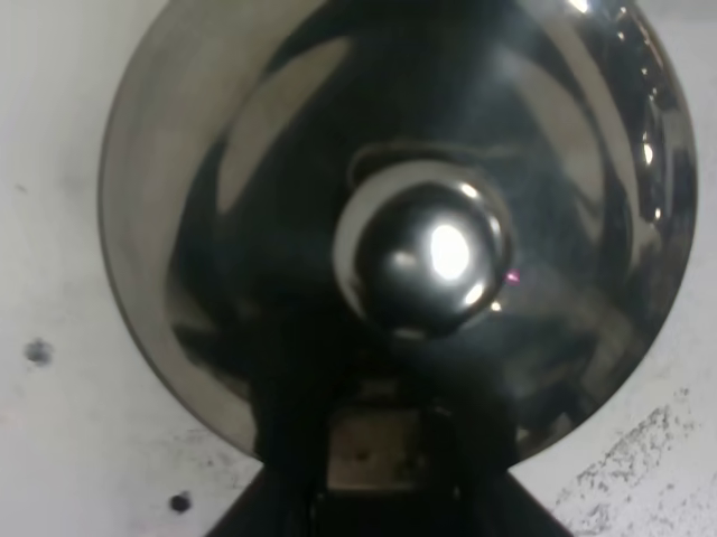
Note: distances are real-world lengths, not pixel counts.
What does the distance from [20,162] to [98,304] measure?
0.069m

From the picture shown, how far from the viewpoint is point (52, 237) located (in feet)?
0.891

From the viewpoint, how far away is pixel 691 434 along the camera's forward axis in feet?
0.762

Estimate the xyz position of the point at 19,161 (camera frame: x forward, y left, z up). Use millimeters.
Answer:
(278, 139, 45)

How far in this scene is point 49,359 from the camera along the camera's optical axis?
0.266m

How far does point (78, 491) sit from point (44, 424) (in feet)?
0.096

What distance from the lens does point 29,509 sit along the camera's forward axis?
26.4cm

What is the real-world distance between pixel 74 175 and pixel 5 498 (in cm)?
12.9

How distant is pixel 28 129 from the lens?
0.914 feet

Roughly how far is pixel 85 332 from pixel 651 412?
20.9 centimetres

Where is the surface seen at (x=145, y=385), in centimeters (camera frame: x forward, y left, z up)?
(26.0, 8.3, -4.3)

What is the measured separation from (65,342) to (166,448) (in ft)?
0.188

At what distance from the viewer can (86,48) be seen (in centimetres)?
27.7

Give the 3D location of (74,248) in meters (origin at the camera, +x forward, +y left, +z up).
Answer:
(0.268, 0.113, 0.009)

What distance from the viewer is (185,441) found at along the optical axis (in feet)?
0.841

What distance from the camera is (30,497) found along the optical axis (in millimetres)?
264

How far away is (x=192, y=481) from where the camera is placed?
0.255 meters
